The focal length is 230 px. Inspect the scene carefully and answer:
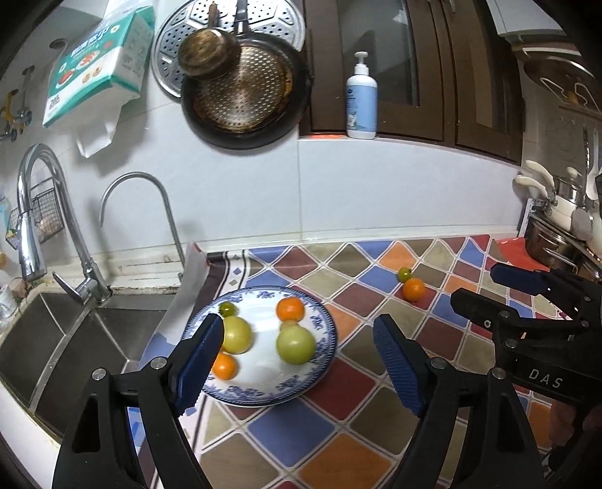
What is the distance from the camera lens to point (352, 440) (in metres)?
0.171

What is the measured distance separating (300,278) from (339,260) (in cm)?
8.7

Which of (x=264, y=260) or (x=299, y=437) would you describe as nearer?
(x=299, y=437)

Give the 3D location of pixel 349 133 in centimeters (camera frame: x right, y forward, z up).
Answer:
(9.8, 39.2, 23.4)

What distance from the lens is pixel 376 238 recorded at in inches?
18.11

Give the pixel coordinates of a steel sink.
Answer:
[57,339]

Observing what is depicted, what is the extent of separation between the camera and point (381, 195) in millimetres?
429

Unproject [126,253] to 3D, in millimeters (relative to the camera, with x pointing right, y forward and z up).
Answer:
(-413, 443, 6)

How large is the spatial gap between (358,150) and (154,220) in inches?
17.02

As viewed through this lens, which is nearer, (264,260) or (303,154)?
(303,154)

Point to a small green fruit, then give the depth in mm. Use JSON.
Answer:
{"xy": [405, 274], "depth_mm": 382}

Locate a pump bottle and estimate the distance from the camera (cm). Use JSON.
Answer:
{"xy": [362, 100], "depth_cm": 33.9}

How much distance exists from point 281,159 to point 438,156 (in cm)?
32.5

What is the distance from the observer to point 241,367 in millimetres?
256

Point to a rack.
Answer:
[557, 226]

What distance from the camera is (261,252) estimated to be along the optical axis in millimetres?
437

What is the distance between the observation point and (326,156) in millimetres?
386

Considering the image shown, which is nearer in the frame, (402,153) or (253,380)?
(253,380)

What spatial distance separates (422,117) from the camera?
1.329 ft

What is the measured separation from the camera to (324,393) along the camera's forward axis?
0.225 meters

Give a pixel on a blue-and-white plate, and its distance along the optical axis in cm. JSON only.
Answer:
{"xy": [320, 340], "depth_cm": 28.2}

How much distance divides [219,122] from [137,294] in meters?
0.385
